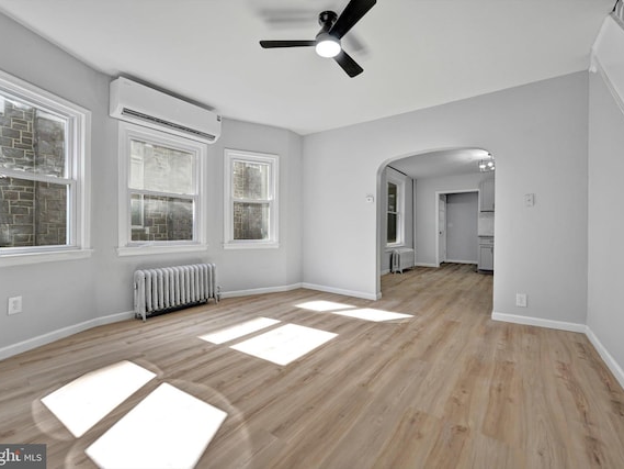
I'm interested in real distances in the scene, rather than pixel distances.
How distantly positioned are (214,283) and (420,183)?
691 centimetres

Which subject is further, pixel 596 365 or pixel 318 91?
pixel 318 91

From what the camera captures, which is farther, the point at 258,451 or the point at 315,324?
the point at 315,324

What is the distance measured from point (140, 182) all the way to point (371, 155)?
321cm

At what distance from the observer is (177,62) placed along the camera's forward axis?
2993 millimetres

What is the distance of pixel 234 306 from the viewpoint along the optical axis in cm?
401

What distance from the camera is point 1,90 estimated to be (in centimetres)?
250

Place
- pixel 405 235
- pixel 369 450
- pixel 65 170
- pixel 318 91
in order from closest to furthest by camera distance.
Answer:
pixel 369 450, pixel 65 170, pixel 318 91, pixel 405 235

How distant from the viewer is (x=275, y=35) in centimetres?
257

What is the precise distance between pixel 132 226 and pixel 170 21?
230cm

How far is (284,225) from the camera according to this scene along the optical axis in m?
4.96

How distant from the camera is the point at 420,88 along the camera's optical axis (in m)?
3.39

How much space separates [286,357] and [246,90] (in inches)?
121

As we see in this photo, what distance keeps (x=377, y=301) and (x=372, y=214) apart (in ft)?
4.35

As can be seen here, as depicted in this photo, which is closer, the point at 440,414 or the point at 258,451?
the point at 258,451

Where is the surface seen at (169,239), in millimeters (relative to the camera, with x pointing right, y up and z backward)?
(-1929, -76, -4007)

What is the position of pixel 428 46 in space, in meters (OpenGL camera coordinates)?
(1.07, 1.71, -2.61)

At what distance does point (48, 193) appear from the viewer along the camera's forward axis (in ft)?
9.46

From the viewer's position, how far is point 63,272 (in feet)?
9.62

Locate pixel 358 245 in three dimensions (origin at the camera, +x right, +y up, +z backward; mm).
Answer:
(747, -177, -4602)

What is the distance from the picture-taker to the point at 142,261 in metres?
3.67

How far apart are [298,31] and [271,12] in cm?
31

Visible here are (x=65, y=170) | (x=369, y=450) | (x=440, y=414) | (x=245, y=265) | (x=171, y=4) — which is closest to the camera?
(x=369, y=450)
